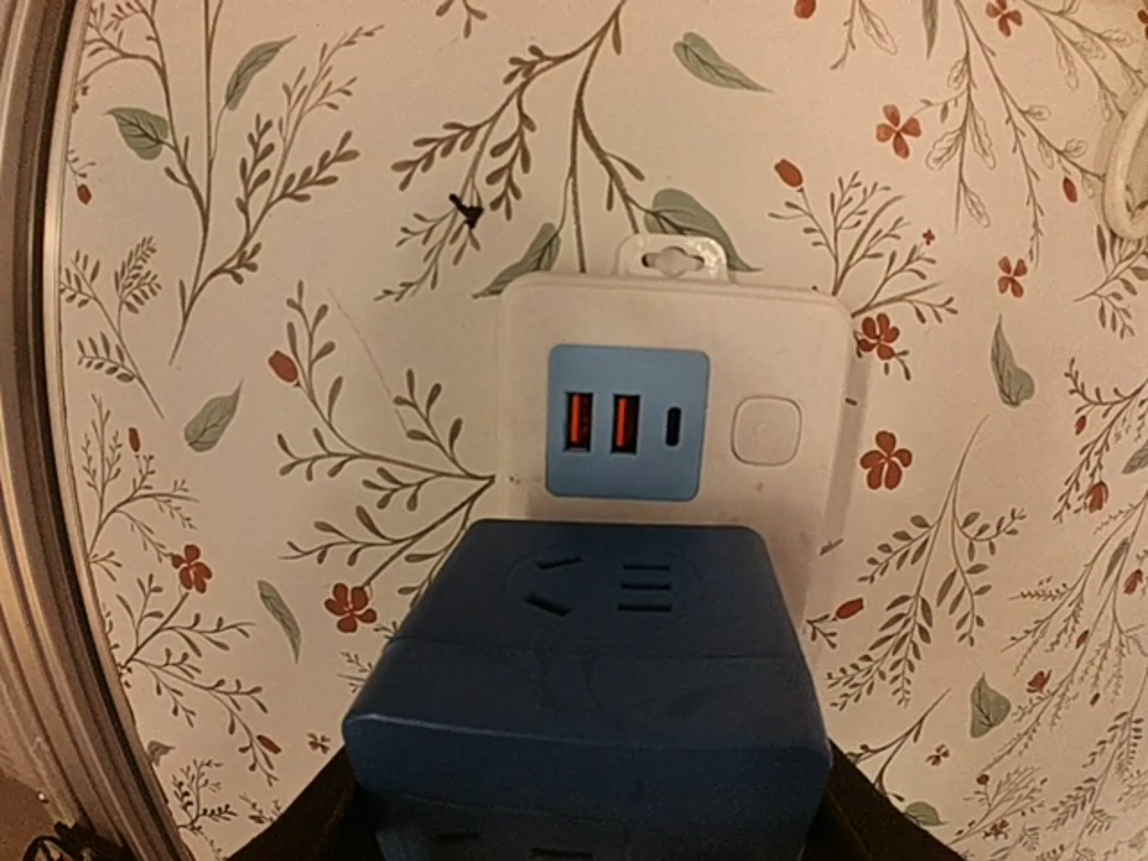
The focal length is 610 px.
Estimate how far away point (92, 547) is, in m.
0.184
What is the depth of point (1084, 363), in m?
0.148
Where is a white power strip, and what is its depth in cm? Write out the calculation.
Location: (779, 345)
Edges: (500, 340), (834, 460)
Size in pixels = √((834 - 500)² + (460 - 340)²) = 355 px
Actual size ≈ 7.9 cm
Depth = focal length × actual size / size in pixels = 610 × 7.9 / 355 = 13.6 cm
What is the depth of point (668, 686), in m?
0.068
